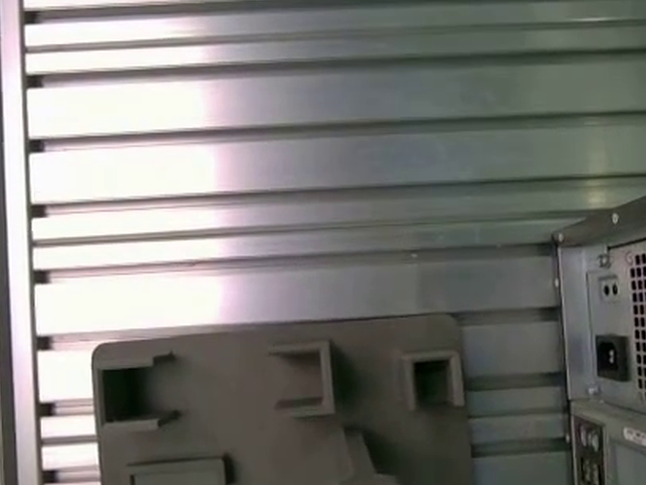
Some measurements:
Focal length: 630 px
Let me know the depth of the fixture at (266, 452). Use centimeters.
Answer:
That's 35.9 centimeters.
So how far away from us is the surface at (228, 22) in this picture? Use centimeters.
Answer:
Looks like 39.9 centimeters.
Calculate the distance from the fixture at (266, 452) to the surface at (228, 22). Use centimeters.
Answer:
I get 26.2 centimeters.
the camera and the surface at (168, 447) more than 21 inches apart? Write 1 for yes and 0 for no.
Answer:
0
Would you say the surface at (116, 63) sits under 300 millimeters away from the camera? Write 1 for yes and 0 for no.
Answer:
0
